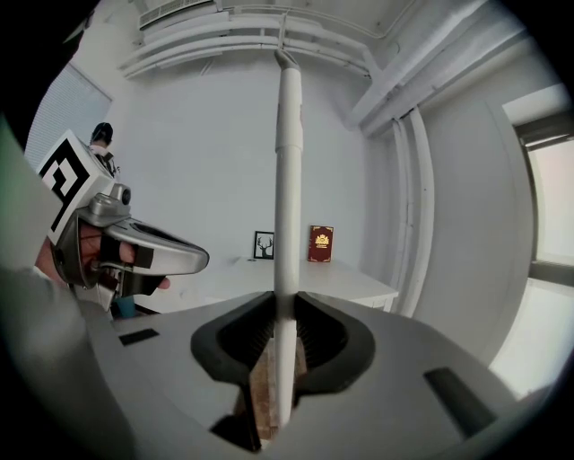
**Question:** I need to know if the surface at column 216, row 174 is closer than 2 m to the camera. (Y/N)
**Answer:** Y

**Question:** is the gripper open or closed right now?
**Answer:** it's closed around a long white pole.

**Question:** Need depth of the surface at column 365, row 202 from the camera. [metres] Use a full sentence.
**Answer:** From the lens, the surface at column 365, row 202 is about 1.102 m away.

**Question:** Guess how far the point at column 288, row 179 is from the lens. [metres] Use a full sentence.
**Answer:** From the lens, the point at column 288, row 179 is about 0.101 m away.

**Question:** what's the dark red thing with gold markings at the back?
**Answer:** looks like a red book

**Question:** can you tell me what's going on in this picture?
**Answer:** a gripper is holding a long white pole upright in a white room, with a hand holding another device with a black and white marker on the left and a white surface with a couple of small items in the background.

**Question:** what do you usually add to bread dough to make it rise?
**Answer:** yeast

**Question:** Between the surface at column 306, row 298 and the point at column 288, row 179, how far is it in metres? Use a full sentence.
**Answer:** The segment joining the point at column 288, row 179 and the surface at column 306, row 298 has a length of 0.092 m.

